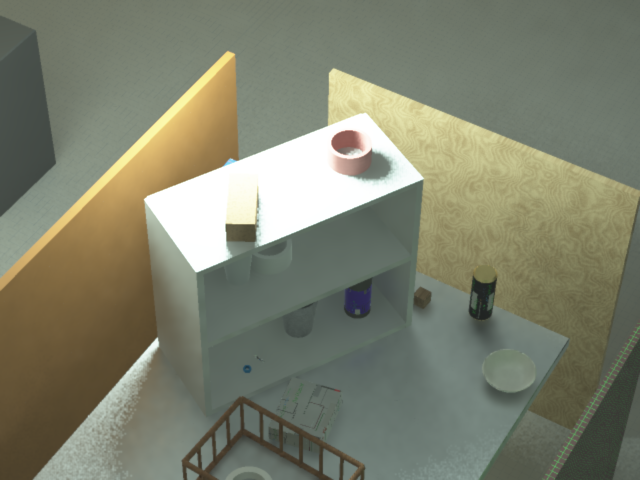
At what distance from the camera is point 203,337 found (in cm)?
314.2

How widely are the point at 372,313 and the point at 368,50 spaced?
187.7cm

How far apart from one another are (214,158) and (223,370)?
51.3 centimetres

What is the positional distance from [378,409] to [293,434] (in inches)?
8.18

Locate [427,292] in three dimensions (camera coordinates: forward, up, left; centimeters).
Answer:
(353.5, -11.7, -24.0)

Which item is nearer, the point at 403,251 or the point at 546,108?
the point at 403,251

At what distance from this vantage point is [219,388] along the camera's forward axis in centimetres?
336.2

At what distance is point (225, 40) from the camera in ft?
17.19

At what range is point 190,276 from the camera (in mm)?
3041

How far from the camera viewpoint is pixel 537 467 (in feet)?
13.38

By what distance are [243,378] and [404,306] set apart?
15.33 inches

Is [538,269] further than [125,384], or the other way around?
[538,269]

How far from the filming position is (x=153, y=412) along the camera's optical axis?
333.5 cm

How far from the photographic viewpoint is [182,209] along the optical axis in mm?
3111

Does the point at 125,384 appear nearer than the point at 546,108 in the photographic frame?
Yes

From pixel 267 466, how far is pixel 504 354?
58.1 cm

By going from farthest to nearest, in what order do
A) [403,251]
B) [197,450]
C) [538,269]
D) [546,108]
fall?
[546,108]
[538,269]
[403,251]
[197,450]

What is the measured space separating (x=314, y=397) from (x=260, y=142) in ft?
5.64

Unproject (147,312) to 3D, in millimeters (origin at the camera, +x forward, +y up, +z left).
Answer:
(3614, -166, 394)

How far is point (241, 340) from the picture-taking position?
135.97 inches

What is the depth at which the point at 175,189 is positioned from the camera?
3.15 metres

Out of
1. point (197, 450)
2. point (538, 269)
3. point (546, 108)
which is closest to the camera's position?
point (197, 450)

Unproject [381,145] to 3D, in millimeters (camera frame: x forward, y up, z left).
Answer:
(3244, 194, -126)
